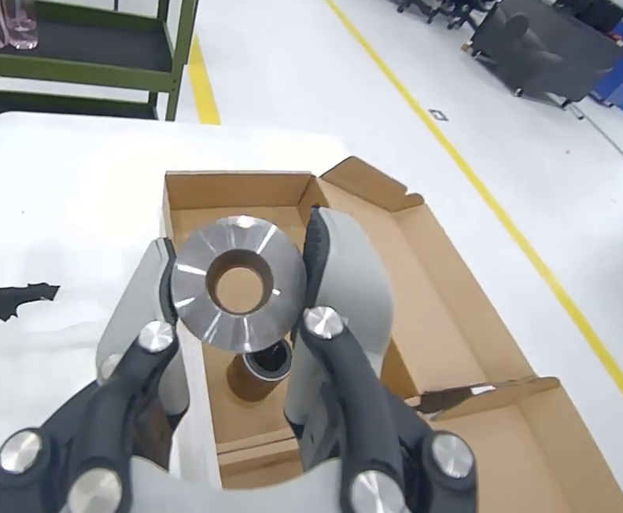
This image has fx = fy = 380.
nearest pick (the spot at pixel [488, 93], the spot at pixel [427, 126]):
The spot at pixel [427, 126]
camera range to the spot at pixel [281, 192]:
0.54 m
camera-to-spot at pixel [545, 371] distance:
1.39 m
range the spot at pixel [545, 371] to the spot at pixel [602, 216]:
1.35 m
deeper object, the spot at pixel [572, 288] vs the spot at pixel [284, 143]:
The spot at pixel [572, 288]
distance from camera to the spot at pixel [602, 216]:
2.26 m
